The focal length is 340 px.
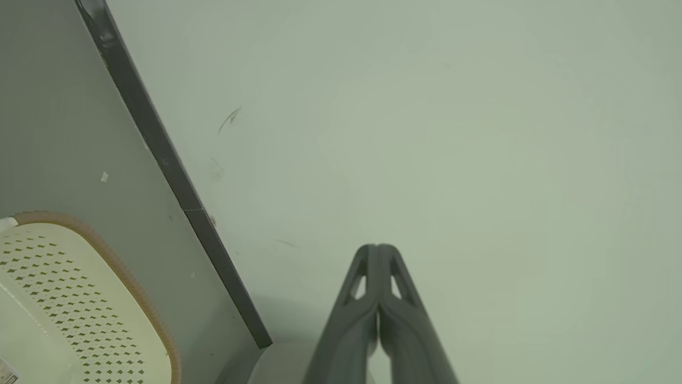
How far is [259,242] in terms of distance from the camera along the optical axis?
711 millimetres

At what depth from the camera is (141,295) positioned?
0.411 meters

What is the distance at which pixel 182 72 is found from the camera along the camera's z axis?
1.857 ft

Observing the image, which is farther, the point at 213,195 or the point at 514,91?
the point at 213,195

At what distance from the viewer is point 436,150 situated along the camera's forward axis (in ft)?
1.768

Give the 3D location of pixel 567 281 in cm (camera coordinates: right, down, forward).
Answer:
(42.7, 17.0, 59.3)

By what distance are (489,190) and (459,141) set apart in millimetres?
103

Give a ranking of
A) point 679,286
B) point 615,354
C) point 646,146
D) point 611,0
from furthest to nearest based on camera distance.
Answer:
point 615,354
point 679,286
point 646,146
point 611,0

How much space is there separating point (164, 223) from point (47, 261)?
10.57 inches

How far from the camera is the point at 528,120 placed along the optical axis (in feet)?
1.582

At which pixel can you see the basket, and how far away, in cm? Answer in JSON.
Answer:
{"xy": [41, 327], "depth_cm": 42.7}

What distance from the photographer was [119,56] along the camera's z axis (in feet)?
1.867

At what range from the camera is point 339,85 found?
524 mm

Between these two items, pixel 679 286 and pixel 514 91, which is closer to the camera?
pixel 514 91

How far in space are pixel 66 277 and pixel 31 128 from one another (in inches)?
8.09

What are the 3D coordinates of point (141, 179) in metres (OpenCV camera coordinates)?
(-0.337, -0.021, 0.619)

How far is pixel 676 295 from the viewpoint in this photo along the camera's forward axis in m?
0.541

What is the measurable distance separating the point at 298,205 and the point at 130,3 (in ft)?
1.295
